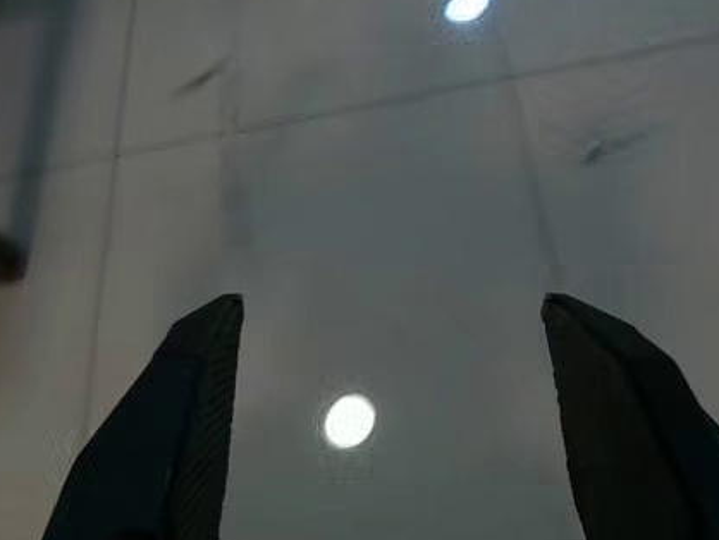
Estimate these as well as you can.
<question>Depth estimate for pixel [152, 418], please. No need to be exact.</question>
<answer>Around 8 cm</answer>
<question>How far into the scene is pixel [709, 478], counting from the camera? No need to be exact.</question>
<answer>Around 8 cm</answer>
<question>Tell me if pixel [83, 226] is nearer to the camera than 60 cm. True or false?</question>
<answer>False</answer>
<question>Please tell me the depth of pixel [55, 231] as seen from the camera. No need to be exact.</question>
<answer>Around 95 cm</answer>
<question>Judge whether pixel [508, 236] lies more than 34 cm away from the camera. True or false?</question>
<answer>True</answer>
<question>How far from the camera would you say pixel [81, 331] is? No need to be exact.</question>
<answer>Around 86 cm</answer>
